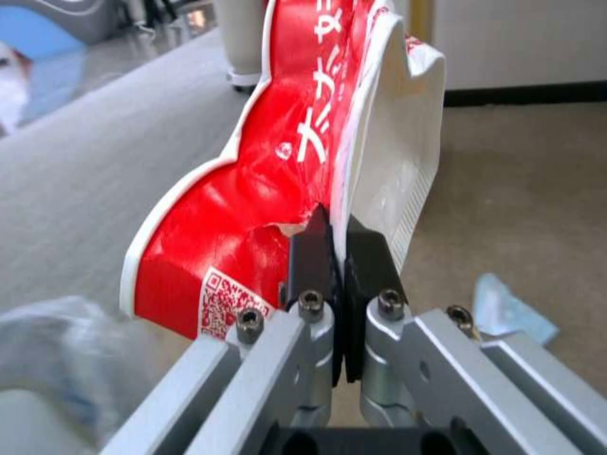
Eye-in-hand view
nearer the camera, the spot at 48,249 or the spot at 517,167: the spot at 517,167
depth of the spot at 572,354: 0.476 meters
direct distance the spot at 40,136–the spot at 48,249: 1.479 meters
